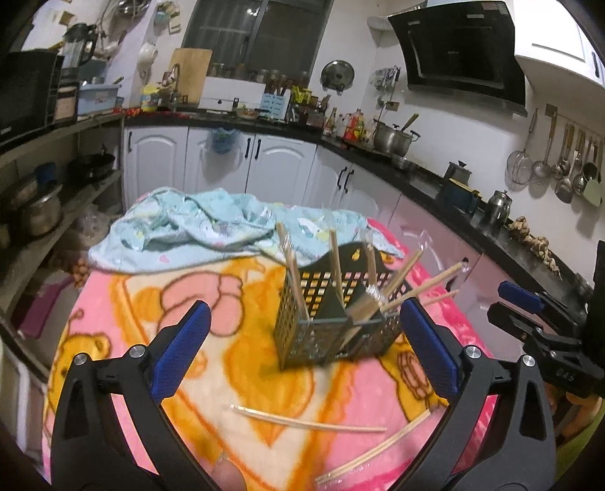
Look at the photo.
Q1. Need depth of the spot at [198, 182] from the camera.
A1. 1322 millimetres

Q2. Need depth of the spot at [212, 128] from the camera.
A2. 1171 millimetres

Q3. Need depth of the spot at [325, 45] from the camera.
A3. 1470 millimetres

